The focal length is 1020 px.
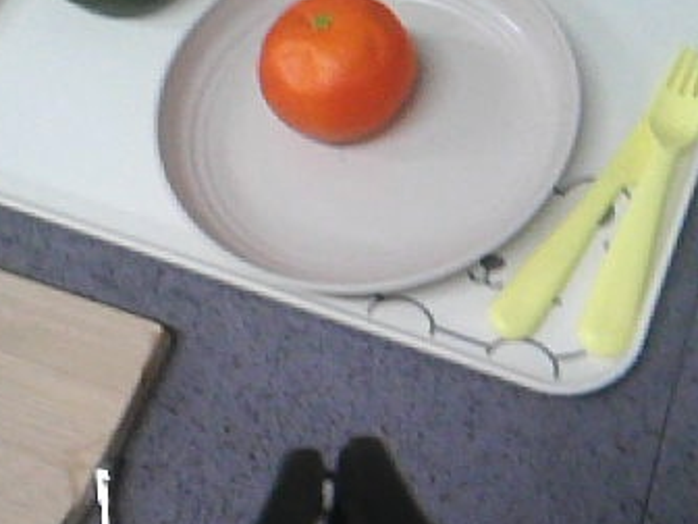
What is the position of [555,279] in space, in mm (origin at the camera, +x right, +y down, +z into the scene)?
(89, 8, 443)

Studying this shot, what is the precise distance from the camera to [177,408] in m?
0.45

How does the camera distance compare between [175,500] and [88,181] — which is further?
[88,181]

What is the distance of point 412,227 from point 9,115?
21.5cm

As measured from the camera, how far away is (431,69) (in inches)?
19.77

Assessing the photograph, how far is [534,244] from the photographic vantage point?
45.7 cm

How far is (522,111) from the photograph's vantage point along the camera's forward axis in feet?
1.59

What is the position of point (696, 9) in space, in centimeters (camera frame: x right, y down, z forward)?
(16.9, -12.3, 50.0)

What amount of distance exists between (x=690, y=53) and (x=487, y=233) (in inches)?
5.13

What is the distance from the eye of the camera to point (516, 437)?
427 mm

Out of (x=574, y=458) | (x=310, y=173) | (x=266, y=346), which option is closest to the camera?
(x=574, y=458)

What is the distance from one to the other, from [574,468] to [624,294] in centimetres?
7.6

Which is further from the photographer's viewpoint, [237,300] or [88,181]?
[88,181]

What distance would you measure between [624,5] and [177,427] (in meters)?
0.29

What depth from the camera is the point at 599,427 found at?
42.6 centimetres

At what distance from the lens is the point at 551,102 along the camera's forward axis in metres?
0.49

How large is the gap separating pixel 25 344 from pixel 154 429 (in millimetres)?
68

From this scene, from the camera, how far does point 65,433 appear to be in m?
0.43

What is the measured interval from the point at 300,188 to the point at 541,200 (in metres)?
0.11

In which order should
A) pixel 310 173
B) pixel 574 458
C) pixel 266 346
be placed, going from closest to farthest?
pixel 574 458 → pixel 266 346 → pixel 310 173

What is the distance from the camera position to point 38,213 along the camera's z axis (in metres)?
0.48

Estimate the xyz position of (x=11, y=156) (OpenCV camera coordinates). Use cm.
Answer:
(-16.8, -5.2, 50.5)

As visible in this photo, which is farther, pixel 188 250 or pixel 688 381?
pixel 188 250
